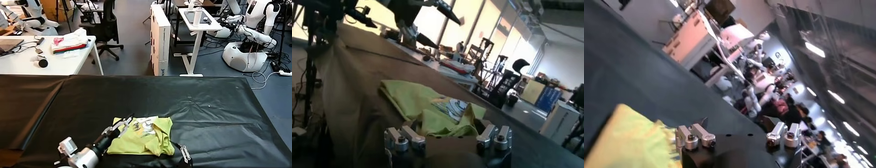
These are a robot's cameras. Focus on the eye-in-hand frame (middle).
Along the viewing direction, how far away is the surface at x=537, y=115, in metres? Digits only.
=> 4.911
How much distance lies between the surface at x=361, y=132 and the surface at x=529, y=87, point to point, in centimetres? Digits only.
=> 722.8
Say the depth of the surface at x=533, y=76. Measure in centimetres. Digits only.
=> 644.1
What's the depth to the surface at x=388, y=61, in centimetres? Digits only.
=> 72.7
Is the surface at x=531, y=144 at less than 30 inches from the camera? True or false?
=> True.
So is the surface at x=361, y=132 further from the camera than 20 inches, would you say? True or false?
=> False.
